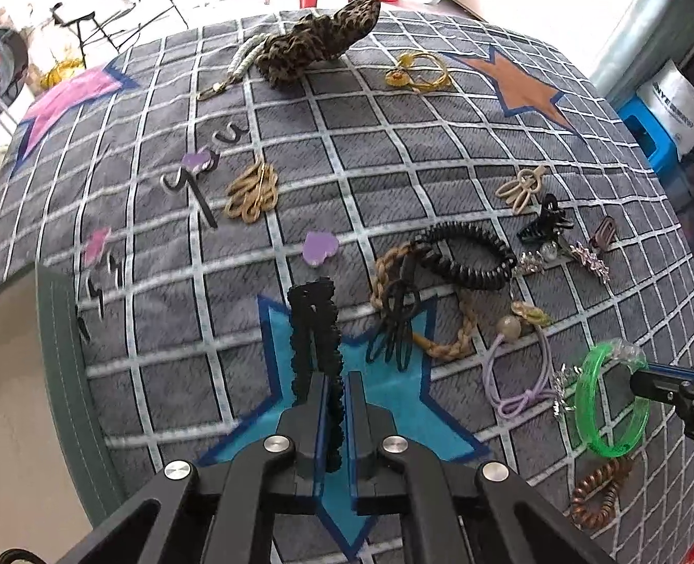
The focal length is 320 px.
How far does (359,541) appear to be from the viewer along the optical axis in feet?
0.377

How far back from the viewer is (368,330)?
0.150 m

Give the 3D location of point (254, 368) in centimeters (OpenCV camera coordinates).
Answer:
(-4.2, 4.0, 13.9)

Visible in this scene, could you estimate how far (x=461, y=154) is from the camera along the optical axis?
0.643ft

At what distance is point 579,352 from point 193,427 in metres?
0.220

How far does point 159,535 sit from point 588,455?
0.719ft

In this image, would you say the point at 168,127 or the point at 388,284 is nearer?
the point at 388,284

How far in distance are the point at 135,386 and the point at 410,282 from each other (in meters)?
0.147

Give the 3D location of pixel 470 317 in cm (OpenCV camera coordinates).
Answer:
(6.4, 1.8, 15.7)

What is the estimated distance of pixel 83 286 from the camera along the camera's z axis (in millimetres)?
141

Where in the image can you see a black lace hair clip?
(315, 329)

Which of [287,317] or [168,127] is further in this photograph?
[168,127]

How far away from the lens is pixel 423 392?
0.143m

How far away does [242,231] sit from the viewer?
0.531ft

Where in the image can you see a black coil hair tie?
[469,256]

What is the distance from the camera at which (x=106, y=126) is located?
0.613ft

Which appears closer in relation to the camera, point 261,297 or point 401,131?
point 261,297

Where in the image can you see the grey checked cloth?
[386,162]

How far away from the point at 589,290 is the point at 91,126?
1.348 ft

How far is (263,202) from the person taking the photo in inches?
6.64
